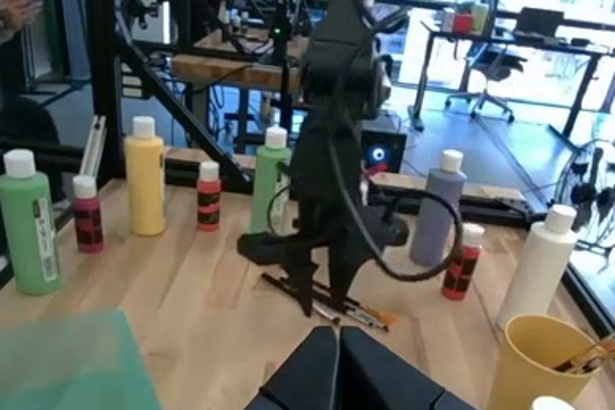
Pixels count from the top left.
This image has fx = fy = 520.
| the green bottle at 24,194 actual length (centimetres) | 16.3 |
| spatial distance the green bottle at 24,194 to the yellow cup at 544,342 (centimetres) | 53.5 |
